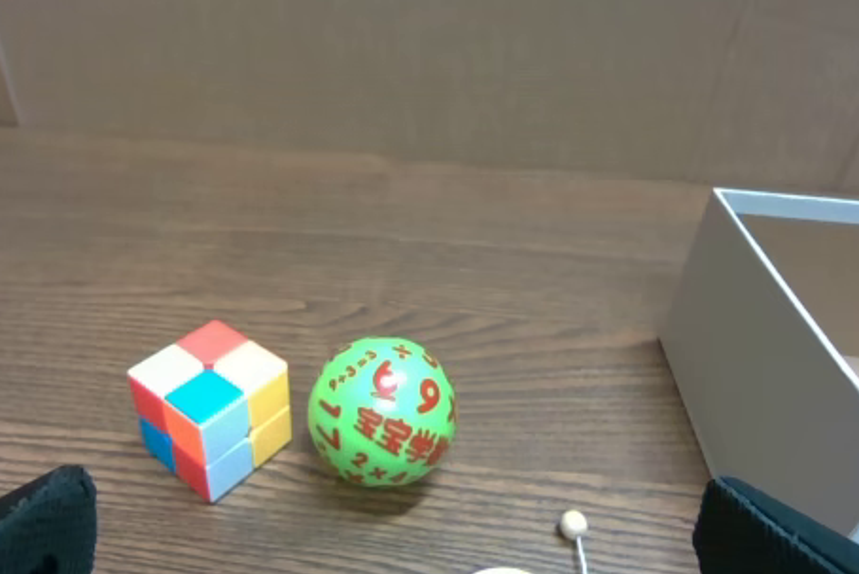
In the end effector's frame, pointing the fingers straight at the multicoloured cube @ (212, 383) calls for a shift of 3.1 in to the left and 3.2 in down.
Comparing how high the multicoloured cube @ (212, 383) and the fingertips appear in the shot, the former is higher.
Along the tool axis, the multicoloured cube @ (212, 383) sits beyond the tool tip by 5.7 in.
